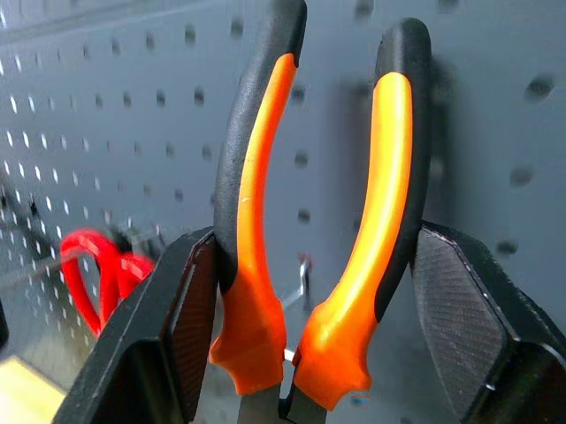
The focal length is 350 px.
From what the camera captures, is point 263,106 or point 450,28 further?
point 450,28

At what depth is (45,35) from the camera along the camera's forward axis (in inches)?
7.65

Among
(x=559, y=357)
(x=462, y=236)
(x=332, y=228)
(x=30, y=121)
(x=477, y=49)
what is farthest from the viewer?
(x=30, y=121)

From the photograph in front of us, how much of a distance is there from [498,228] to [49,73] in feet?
0.811

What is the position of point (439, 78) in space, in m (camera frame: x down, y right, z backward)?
(-0.043, 0.052, -0.111)

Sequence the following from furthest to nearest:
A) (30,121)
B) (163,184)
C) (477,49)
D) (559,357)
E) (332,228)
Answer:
(30,121), (163,184), (332,228), (477,49), (559,357)

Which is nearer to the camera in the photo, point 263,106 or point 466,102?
point 263,106

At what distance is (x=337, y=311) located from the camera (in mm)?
81

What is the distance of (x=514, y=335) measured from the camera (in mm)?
56

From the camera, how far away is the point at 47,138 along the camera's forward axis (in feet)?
0.769

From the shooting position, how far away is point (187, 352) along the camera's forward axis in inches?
2.61

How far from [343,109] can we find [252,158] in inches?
2.38

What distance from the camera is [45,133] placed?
9.19 inches

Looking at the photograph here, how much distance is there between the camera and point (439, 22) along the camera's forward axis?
10.6 centimetres

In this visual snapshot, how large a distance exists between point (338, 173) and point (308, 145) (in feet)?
0.054

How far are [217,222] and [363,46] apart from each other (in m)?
0.080

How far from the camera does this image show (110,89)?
18.5 centimetres

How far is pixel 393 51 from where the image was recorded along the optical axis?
86mm

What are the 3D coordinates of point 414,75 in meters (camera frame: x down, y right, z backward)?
(-0.033, 0.033, -0.083)

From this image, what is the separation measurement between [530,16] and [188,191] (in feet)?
0.502

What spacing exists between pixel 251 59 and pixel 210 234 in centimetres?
4.4

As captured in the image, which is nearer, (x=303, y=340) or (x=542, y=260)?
(x=303, y=340)

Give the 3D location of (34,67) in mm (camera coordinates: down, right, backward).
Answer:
(-88, -148, -211)
